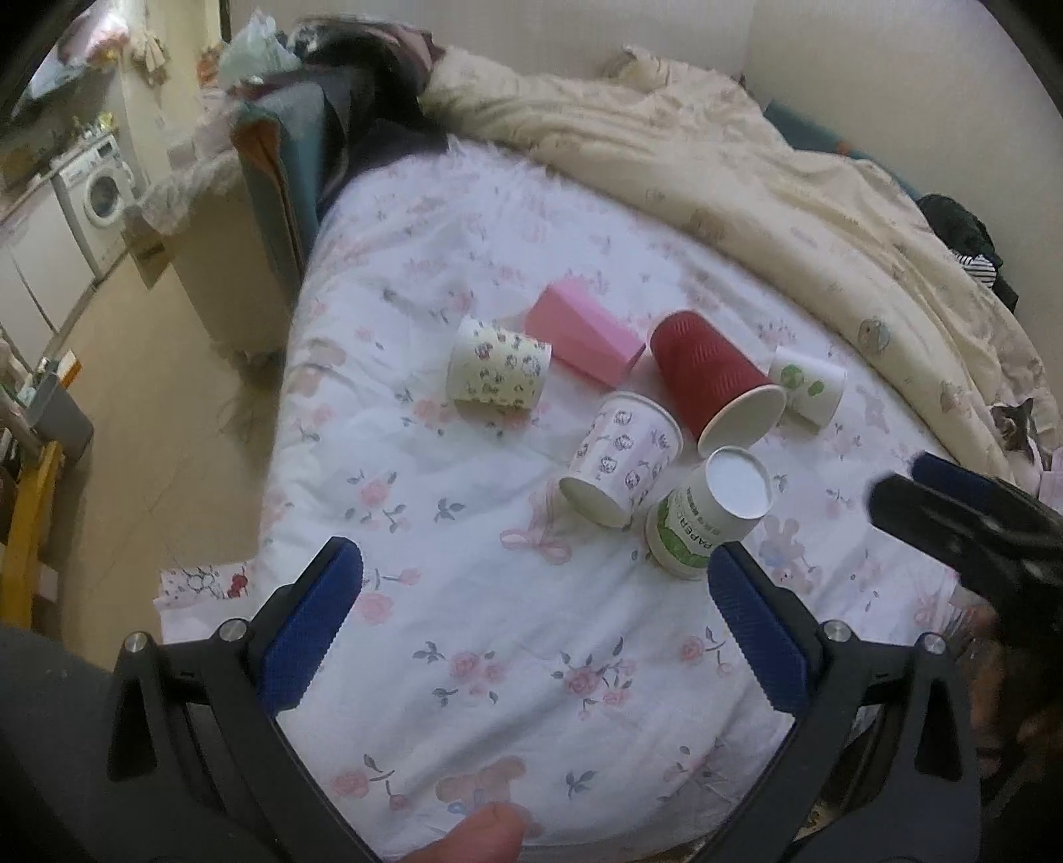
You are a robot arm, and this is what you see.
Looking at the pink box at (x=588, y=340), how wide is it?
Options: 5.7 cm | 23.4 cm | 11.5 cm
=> 5.7 cm
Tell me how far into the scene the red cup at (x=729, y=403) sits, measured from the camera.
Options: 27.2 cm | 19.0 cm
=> 27.2 cm
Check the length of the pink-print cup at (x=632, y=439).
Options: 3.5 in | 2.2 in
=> 3.5 in
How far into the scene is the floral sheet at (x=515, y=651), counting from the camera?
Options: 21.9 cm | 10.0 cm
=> 21.9 cm
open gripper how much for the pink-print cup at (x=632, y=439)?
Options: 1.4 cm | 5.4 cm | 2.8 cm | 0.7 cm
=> 5.4 cm
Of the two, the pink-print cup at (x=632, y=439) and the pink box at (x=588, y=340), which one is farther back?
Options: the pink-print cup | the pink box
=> the pink box
